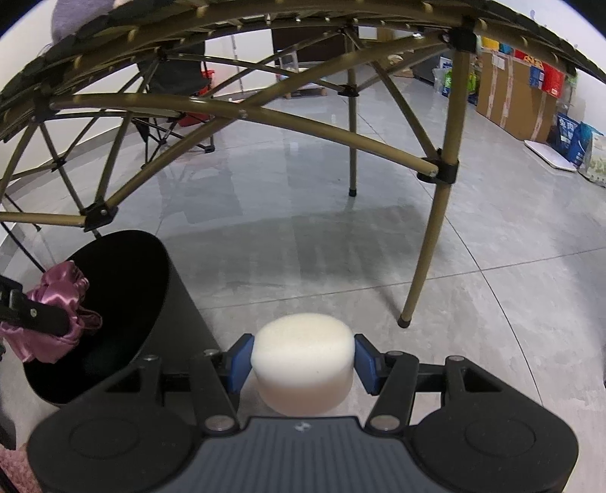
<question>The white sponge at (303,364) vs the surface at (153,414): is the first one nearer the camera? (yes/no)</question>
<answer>no</answer>
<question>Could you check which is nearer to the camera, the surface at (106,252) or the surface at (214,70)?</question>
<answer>The surface at (106,252).</answer>
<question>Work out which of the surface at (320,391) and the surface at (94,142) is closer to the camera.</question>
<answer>The nearer one is the surface at (320,391).</answer>
